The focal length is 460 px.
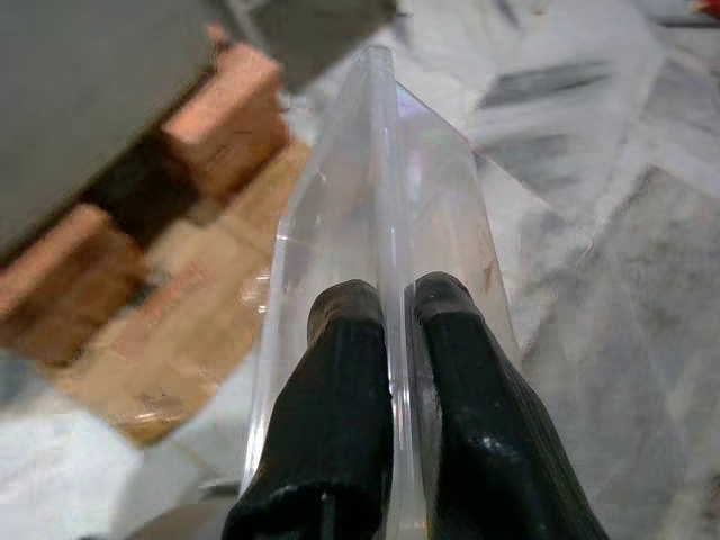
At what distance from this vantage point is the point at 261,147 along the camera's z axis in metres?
0.812

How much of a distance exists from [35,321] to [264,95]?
45.7cm

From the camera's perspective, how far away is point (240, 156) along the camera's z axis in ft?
2.528

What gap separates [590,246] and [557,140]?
24.2cm

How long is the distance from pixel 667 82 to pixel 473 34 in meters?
0.460

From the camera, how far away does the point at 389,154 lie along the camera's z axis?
0.366ft

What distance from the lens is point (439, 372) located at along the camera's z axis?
6.5 centimetres

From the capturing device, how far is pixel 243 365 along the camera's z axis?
71.1 centimetres

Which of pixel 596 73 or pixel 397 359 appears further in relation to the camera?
pixel 596 73

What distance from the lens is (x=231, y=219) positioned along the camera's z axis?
2.659 ft

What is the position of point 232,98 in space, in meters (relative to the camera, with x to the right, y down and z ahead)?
(-0.192, -0.250, 0.674)

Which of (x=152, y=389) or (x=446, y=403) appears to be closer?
(x=446, y=403)

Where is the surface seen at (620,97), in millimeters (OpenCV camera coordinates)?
(579, -376, 1006)

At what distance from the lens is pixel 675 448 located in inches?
29.67

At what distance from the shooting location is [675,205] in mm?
911

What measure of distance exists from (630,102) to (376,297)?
1.152 m

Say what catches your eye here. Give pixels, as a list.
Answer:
- clear plastic container (383,213)

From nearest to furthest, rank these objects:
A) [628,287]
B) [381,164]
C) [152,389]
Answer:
1. [381,164]
2. [152,389]
3. [628,287]
